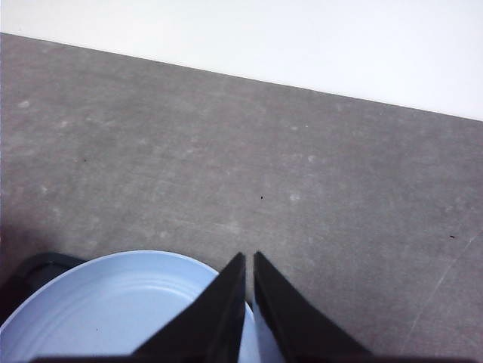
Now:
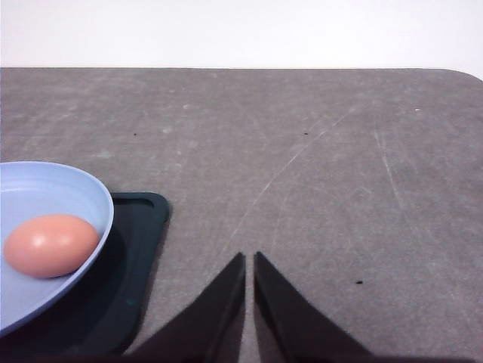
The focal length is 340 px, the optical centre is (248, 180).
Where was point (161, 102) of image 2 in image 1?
[285, 146]
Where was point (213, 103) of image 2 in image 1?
[342, 158]
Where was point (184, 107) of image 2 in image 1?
[309, 159]
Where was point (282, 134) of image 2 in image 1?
[425, 233]
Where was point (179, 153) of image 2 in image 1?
[310, 241]
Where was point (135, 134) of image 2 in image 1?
[262, 198]
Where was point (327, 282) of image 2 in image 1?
out of view
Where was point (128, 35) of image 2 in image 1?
[254, 46]
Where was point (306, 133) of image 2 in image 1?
[452, 236]
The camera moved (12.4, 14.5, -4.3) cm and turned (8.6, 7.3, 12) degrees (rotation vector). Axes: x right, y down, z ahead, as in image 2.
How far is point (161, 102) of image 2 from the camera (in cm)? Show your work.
Match in image 1: (285, 146)
Lens distortion: small
Without the rotation = (285, 146) rotated by (-8.6, -7.3, -12) degrees = (239, 195)
Disparity in y = 195 - 102 = 93 px
Pixels from centre = 195 - 180 = 15 px
Depth = (focal length * move down - pixels from centre * move ahead) / disparity = (340 * 14.5 - 15 * (-4.3)) / 93 = (4930 - (-64.5)) / 93 = 4994.5 / 93 = 53.7 cm
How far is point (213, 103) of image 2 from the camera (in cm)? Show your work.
Match in image 1: (342, 158)
Lens distortion: small
Without the rotation = (342, 158) rotated by (-8.6, -7.3, -12) degrees = (296, 195)
Disparity in y = 195 - 103 = 92 px
Pixels from centre = 195 - 180 = 15 px
Depth = (focal length * move down - pixels from centre * move ahead) / disparity = (340 * 14.5 - 15 * (-4.3)) / 92 = (4930 - (-64.5)) / 92 = 4994.5 / 92 = 54.3 cm
